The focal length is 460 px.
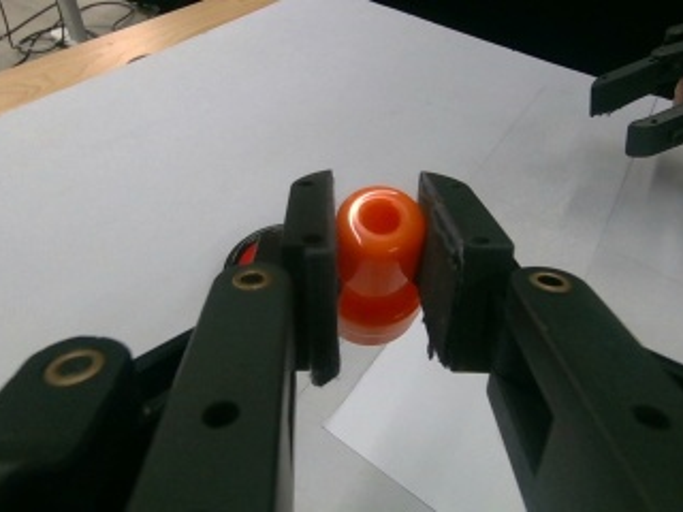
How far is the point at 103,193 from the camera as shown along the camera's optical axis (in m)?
0.282

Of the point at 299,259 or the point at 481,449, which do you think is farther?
the point at 481,449

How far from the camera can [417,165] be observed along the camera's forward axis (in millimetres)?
330

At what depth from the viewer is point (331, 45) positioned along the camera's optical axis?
0.449 m

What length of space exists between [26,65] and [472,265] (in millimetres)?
483

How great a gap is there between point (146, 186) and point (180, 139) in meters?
0.054

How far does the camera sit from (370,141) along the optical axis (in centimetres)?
34.4

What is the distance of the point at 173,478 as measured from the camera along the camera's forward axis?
4.4 cm

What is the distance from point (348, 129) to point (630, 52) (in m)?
0.373

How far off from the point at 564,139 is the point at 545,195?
0.083 metres

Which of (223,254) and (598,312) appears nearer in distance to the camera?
(598,312)

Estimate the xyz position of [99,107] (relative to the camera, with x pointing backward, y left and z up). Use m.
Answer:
(-0.343, 0.180, 0.110)

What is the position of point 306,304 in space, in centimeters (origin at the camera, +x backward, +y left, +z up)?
(-8.2, 0.6, -0.8)

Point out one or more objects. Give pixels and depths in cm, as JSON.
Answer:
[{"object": "stamp", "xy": [378, 265], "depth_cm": 9.9}]

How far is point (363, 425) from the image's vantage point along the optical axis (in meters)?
0.199

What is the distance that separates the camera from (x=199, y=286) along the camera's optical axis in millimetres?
241

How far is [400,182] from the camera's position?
12.39 inches

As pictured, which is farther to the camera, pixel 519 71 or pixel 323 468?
pixel 519 71
